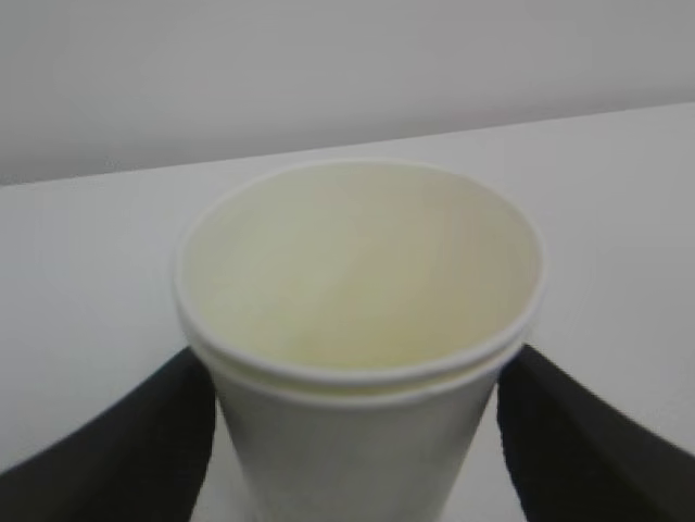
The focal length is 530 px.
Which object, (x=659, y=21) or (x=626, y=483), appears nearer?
(x=626, y=483)

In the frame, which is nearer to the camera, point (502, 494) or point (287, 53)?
point (502, 494)

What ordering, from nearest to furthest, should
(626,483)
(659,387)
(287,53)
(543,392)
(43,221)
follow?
(626,483)
(543,392)
(659,387)
(43,221)
(287,53)

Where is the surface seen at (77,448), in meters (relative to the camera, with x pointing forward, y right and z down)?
(0.079, -0.039, 0.030)

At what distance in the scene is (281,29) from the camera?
0.315m

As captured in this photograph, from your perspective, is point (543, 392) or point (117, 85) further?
point (117, 85)

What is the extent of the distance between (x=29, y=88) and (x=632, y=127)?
386 millimetres

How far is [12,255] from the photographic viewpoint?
230 millimetres

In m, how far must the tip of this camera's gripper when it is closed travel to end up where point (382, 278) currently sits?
0.030

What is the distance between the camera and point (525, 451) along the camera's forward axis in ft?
0.344

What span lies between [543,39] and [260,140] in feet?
0.700

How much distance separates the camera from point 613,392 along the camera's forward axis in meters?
0.188

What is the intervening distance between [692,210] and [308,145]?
0.232m

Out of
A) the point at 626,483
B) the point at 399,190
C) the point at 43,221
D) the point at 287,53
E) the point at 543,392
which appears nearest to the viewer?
the point at 626,483

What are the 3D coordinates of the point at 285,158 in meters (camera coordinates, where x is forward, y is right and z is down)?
(0.318, -0.037, -0.051)

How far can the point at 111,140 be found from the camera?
12.61 inches

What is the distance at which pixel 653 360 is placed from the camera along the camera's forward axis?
0.658 feet

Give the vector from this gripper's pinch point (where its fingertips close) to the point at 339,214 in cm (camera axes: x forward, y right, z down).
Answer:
(1.2, -0.4, -3.9)

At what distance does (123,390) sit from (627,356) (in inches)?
7.09

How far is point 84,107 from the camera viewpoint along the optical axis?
0.996ft

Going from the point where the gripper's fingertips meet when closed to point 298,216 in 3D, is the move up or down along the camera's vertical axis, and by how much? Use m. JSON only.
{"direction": "up", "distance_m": 0.038}

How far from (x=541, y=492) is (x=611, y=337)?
0.427 feet

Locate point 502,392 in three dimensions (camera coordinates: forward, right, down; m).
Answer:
(0.116, 0.033, 0.032)

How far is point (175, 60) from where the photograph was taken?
12.00 inches

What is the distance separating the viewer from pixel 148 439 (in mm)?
86

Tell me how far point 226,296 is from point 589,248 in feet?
0.661

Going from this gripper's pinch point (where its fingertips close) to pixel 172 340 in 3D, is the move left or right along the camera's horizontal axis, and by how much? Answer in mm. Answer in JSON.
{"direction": "left", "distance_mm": 66}
